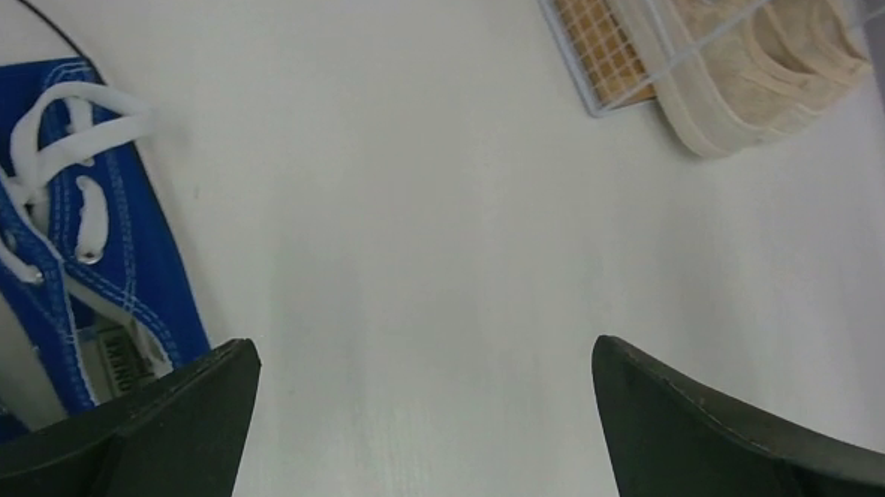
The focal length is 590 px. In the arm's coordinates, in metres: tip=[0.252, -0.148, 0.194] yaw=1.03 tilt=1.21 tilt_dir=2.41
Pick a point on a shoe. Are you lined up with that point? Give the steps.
Shoe: at (41, 180)
Where the gripper would land if it went straight down: (273, 404)
Gap right in the image: about -0.110 m
Gap up in the image: about 0.077 m
Image right, in the arm's axes = (cos(yaw), sin(yaw)) = (cos(1.03), sin(1.03)) = (0.515, 0.857)
Image up, in the arm's axes = (-sin(yaw), cos(yaw)) = (-0.857, 0.515)
Move = gap right * image right + gap up * image up = -0.110 * (0.515, 0.857) + 0.077 * (-0.857, 0.515) = (-0.123, -0.055) m
New position = tip + move = (0.252, -0.148) + (-0.123, -0.055) = (0.129, -0.203) m
Length of the move = sqrt((-0.123)^2 + (-0.055)^2) = 0.135 m
Lined up (within 0.02 m)? 0.135 >= 0.02, so no
